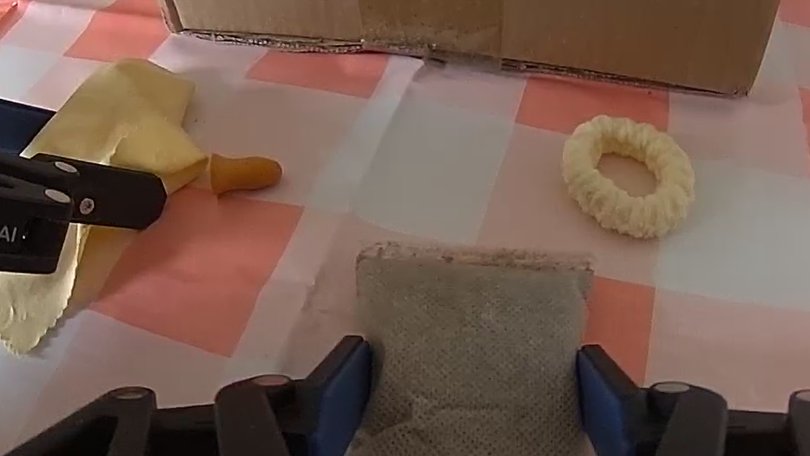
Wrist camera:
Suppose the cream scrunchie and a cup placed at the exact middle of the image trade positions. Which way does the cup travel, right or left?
right
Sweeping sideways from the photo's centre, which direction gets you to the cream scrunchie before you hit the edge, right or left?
right
